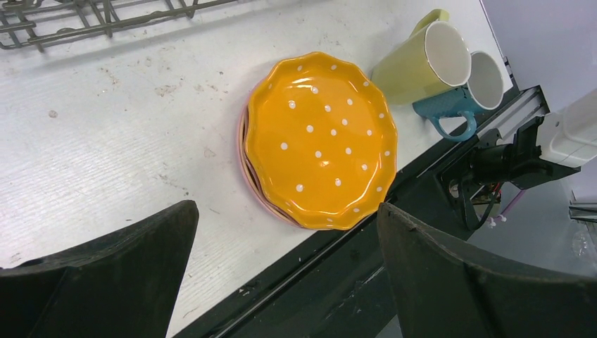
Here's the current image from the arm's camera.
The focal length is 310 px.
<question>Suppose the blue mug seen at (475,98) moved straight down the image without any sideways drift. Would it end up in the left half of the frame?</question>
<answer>no</answer>
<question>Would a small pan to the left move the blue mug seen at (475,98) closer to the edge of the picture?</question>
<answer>yes</answer>
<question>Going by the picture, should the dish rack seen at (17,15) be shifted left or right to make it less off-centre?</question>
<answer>right</answer>
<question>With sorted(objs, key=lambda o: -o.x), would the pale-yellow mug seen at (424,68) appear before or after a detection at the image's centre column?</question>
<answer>before</answer>
